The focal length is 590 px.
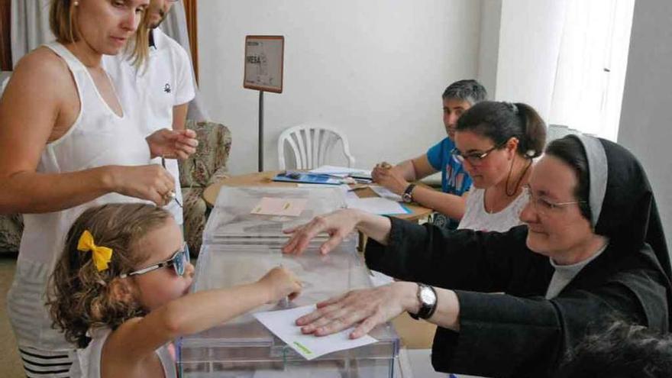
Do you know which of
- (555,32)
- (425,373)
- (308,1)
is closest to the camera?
(425,373)

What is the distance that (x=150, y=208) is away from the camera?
1193 mm

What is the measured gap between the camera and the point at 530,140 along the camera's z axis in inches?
81.0

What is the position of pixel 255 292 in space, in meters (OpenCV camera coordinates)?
(-0.13, 0.16, 0.92)

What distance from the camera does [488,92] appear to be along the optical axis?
4.11m

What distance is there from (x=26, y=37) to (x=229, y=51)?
4.62 ft

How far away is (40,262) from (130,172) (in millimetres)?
349

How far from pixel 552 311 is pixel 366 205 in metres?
1.50

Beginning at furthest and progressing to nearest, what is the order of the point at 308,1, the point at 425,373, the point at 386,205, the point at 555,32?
the point at 308,1 > the point at 555,32 > the point at 386,205 > the point at 425,373

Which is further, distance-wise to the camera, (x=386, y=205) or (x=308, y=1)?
(x=308, y=1)

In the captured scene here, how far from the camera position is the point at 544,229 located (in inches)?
47.0

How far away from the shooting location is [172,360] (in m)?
1.10

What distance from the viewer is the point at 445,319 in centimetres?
103

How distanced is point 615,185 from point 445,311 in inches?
16.0

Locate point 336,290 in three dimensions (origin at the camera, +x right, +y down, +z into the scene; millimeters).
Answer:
(1, 180, 1048)

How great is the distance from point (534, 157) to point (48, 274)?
158 cm

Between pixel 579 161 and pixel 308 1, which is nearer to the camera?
pixel 579 161

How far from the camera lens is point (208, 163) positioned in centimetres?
419

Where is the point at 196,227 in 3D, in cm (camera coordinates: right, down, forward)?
(-88, 24, 371)

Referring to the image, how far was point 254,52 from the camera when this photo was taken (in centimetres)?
354

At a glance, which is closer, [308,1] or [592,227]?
[592,227]

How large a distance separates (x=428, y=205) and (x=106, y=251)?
5.53ft

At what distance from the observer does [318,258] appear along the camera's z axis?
1.22 metres
